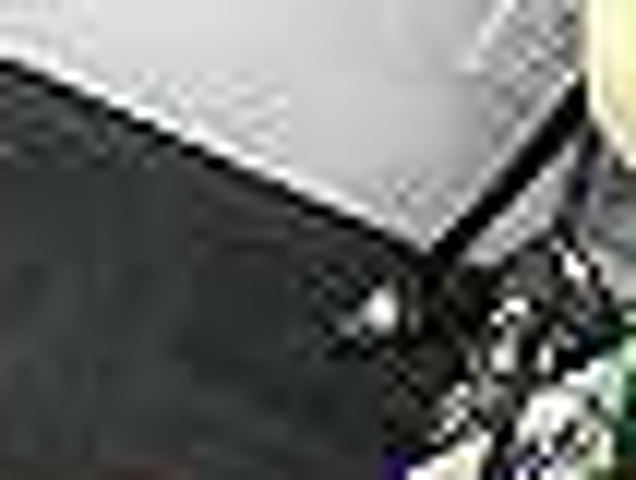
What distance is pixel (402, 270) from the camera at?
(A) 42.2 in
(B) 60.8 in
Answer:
(A) 42.2 in
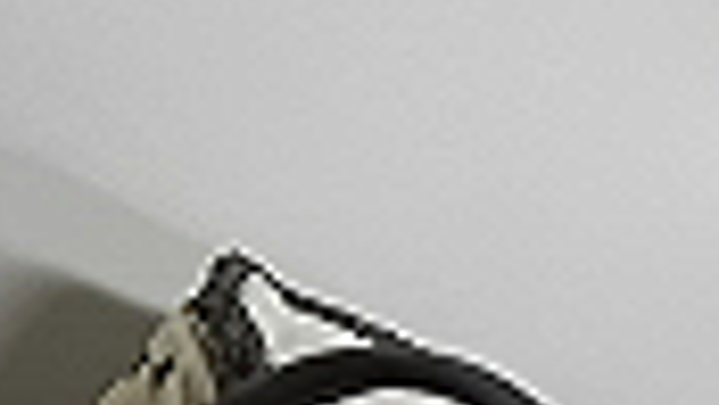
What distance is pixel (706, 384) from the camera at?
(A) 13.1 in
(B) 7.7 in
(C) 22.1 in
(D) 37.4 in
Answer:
(C) 22.1 in
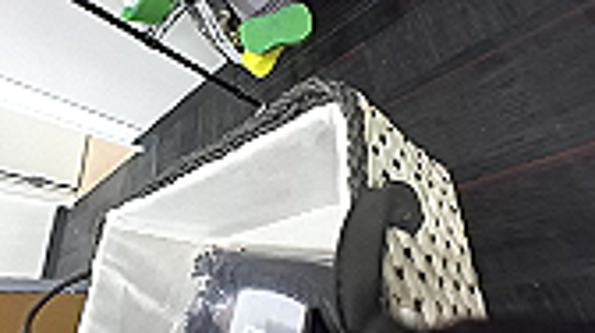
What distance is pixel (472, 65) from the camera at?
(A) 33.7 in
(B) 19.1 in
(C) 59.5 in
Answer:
(A) 33.7 in
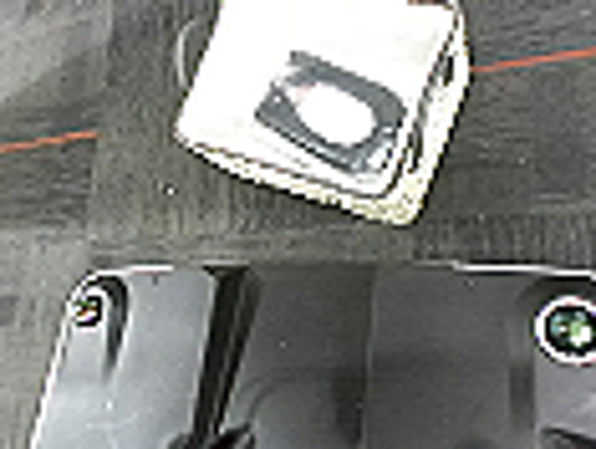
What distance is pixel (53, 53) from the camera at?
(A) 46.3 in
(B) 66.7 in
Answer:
(A) 46.3 in
